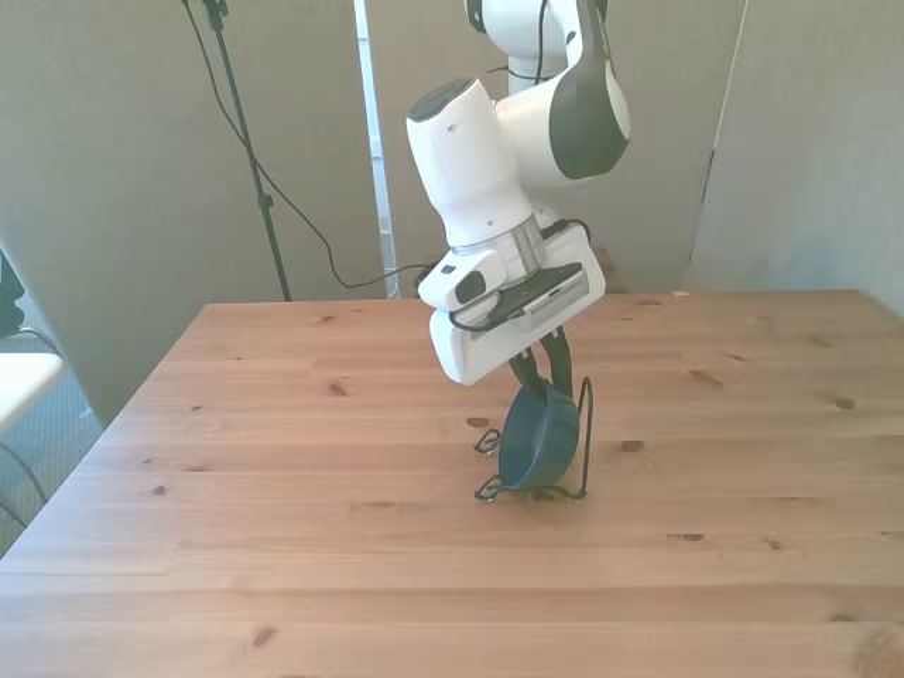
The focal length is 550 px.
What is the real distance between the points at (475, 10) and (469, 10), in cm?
1.3
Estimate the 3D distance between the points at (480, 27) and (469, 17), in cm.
2.1
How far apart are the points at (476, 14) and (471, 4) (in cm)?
1.6
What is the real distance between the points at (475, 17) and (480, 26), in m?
0.01
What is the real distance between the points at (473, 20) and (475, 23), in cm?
0.5
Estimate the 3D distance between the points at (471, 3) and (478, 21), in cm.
2.8
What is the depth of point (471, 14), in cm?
81.1
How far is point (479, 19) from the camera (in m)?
0.81
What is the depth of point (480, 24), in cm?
81.9
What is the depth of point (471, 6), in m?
0.80
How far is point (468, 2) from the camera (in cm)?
79.9
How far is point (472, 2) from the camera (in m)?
0.79
